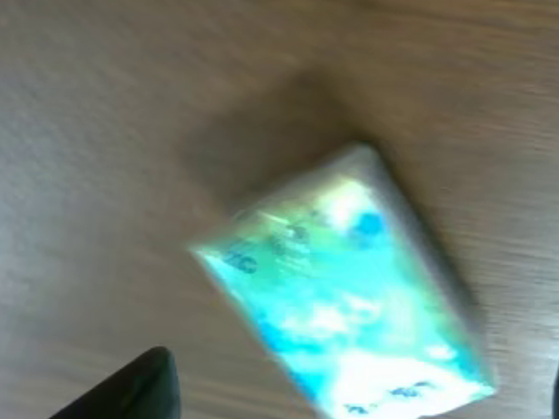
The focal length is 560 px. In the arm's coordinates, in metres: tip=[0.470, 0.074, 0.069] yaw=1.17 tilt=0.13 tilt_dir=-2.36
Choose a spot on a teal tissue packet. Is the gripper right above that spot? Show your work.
Teal tissue packet: at (327, 269)
Spot straight below the gripper: (390, 232)
Offset right in the picture ≈ -0.016 m
Offset up in the picture ≈ -0.011 m
Picture right, in the arm's axes = (cos(yaw), sin(yaw)) = (cos(1.17), sin(1.17)) = (0.390, 0.921)
Picture up, in the arm's axes = (-sin(yaw), cos(yaw)) = (-0.921, 0.390)
Move = offset right × picture right + offset up × picture up = -0.016 × (0.390, 0.921) + (-0.011) × (-0.921, 0.390) = (0.004, -0.019) m
Goal = tip + move = (0.470, 0.074) + (0.004, -0.019) = (0.474, 0.055) m
Length of the move = √(0.004² + (-0.019)²) = 0.019 m
Lined up (within 0.02 m)? 0.019 < 0.02, so yes
